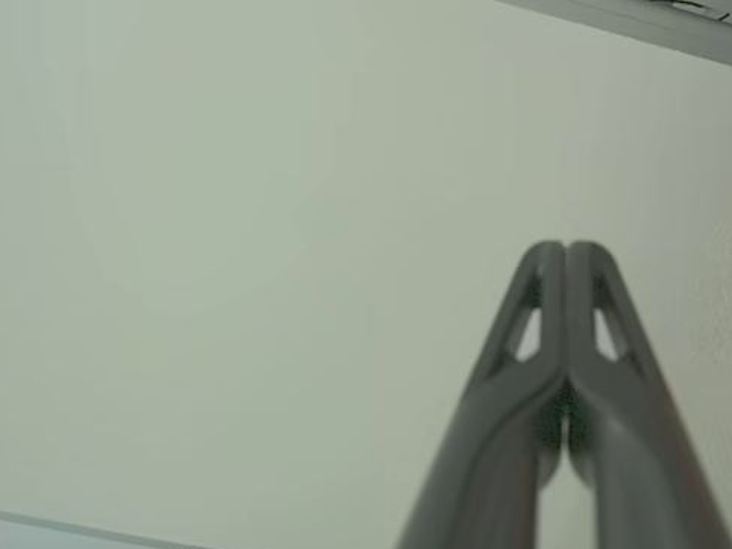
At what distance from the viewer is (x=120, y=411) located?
112.6cm

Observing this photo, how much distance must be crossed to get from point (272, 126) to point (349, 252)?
168 mm

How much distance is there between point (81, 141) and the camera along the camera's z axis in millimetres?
855

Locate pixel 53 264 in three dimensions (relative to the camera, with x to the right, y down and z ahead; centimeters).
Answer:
(-34.5, -1.6, 97.4)

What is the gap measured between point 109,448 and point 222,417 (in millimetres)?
181

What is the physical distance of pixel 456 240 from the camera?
32.93 inches

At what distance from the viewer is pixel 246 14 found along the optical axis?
0.723 m

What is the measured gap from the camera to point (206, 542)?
4.220 feet

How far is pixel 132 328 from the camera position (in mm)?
1019

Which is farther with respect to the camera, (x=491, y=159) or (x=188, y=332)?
(x=188, y=332)

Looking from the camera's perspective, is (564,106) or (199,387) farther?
(199,387)

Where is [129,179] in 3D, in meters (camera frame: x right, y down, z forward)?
(-0.241, -0.104, 0.874)

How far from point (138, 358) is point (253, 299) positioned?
19.5 centimetres

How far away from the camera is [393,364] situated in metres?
0.981

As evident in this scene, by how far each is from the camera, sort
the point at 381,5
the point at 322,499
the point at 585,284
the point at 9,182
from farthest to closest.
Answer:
the point at 322,499, the point at 9,182, the point at 381,5, the point at 585,284

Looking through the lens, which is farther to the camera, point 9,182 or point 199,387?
point 199,387

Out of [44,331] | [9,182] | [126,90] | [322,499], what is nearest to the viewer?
[126,90]

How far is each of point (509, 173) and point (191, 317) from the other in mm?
441

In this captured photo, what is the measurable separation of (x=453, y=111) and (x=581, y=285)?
671 mm

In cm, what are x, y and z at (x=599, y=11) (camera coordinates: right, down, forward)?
(20.6, -24.2, 63.9)

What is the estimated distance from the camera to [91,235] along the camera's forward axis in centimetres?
93.5

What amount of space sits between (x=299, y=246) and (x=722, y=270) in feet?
1.895

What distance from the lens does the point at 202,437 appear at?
113.7cm
